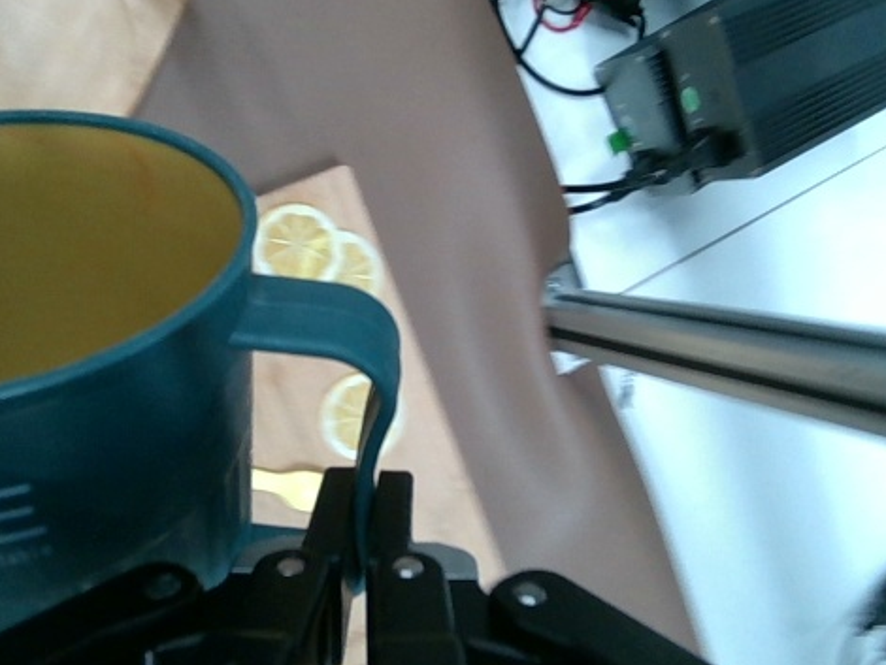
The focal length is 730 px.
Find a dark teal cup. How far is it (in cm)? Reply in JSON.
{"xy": [40, 311], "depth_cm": 16.0}
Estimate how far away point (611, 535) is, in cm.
60.4
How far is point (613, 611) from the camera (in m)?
0.11
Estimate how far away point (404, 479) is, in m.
0.16
